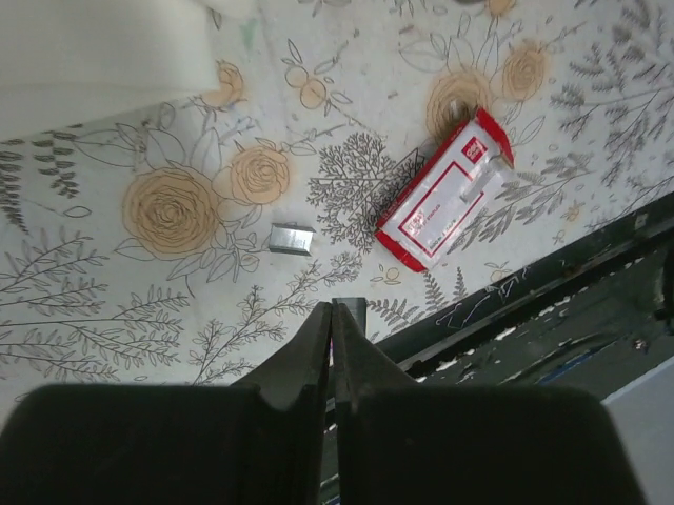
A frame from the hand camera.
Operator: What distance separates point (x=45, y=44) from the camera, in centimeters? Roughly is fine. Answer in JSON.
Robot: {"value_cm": 12}
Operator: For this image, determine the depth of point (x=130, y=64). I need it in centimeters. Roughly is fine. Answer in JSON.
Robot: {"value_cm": 13}
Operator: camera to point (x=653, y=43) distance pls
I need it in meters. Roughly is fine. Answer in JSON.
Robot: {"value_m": 0.23}
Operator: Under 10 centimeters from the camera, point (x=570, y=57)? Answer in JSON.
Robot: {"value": false}
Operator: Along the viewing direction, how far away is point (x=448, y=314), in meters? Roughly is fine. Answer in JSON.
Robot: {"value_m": 0.26}
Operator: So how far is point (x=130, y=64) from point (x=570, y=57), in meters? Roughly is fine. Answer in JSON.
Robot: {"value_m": 0.21}
